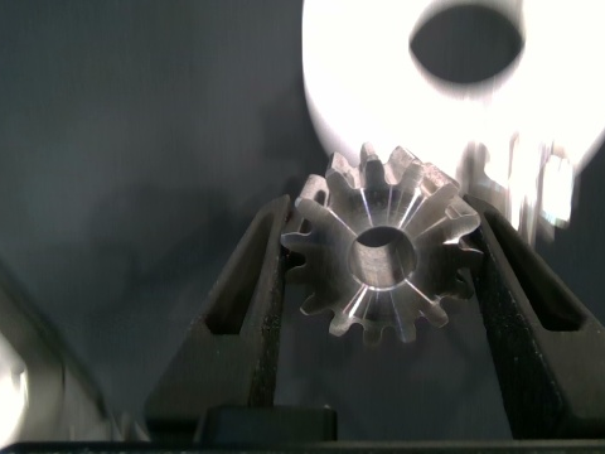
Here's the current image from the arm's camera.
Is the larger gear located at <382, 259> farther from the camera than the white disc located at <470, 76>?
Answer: no
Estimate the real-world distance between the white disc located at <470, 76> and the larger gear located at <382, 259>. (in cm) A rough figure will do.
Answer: 11 cm or so.
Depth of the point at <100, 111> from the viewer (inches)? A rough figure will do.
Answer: Around 8 in.
